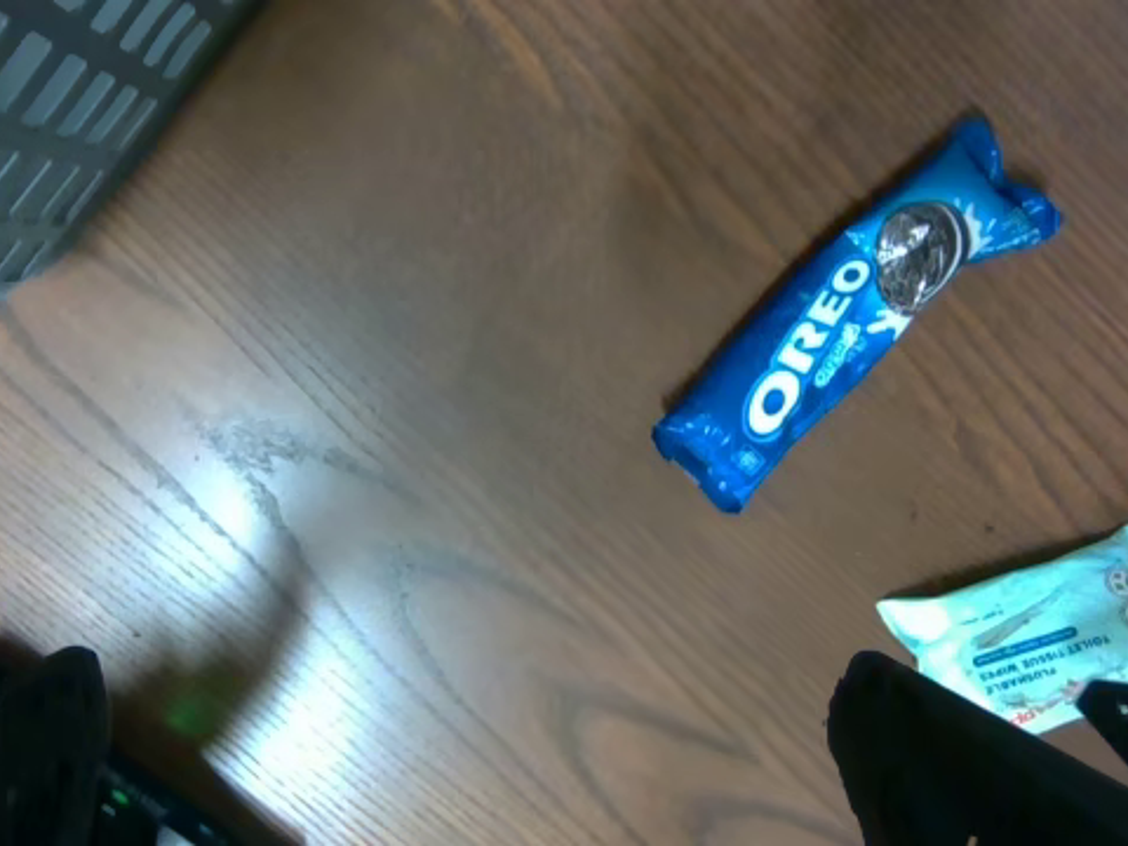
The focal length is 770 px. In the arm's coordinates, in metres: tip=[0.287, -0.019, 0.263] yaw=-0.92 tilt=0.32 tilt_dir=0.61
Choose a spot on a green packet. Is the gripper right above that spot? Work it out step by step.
Green packet: at (1077, 621)
Going straight down, the gripper lands at: (454, 416)
Offset right in the picture ≈ 0.312 m
Offset up in the picture ≈ -0.100 m
Picture right, in the arm's axes = (cos(yaw), sin(yaw)) = (cos(-0.92), sin(-0.92)) = (0.606, -0.796)
Picture up, in the arm's axes = (-sin(yaw), cos(yaw)) = (0.796, 0.606)
Move = offset right × picture right + offset up × picture up = 0.312 × (0.606, -0.796) + (-0.100) × (0.796, 0.606) = (0.109, -0.309) m
Goal = tip + move = (0.287, -0.019) + (0.109, -0.309) = (0.396, -0.328) m
Length of the move = √(0.109² + (-0.309)²) = 0.328 m
Lined up (within 0.02 m)? 0.328 ≥ 0.02, so no
